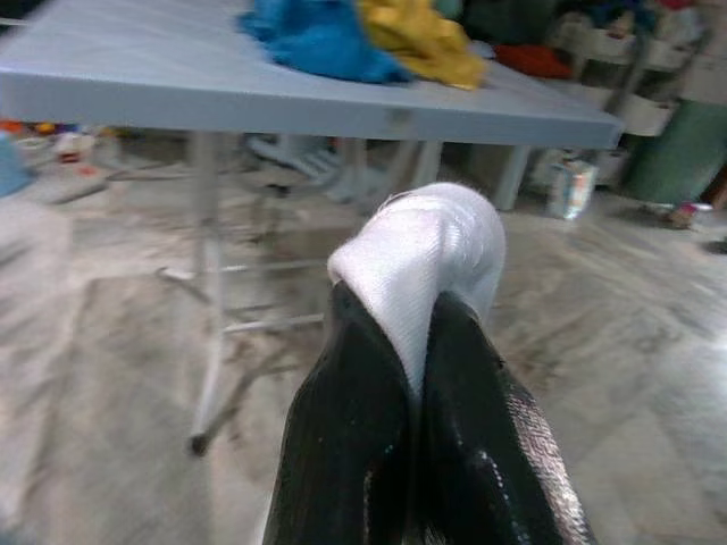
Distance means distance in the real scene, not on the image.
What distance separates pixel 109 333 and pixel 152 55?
31.74 inches

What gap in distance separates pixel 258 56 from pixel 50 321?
35.43 inches

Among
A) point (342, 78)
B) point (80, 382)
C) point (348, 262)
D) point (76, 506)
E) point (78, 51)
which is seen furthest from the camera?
point (80, 382)

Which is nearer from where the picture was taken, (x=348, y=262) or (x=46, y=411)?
(x=348, y=262)

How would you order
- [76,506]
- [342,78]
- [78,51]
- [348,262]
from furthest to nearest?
[76,506]
[342,78]
[78,51]
[348,262]

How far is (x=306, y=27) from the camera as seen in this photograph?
21.52 inches

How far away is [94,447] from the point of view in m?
0.89

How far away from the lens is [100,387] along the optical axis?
3.241 ft

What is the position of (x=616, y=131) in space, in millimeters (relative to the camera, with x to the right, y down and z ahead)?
(371, -210, 684)

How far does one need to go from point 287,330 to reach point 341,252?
3.771 ft

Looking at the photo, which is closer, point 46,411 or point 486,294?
point 486,294

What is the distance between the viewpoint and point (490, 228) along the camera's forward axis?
0.11 metres

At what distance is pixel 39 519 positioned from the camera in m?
0.80

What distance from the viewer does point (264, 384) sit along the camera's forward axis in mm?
1063

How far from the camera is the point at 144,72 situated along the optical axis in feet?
1.50

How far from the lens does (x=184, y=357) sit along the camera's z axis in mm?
1087

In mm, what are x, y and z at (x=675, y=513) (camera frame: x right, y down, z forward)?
(654, 510, 979)

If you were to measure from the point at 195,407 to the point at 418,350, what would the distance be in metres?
1.03

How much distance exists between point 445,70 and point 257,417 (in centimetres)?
76.8

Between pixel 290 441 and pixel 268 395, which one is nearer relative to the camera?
pixel 290 441

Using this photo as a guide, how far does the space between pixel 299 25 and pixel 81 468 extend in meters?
0.86

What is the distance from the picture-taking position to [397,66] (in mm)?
586

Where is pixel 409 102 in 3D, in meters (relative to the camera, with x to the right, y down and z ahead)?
(0.050, -0.199, 0.542)
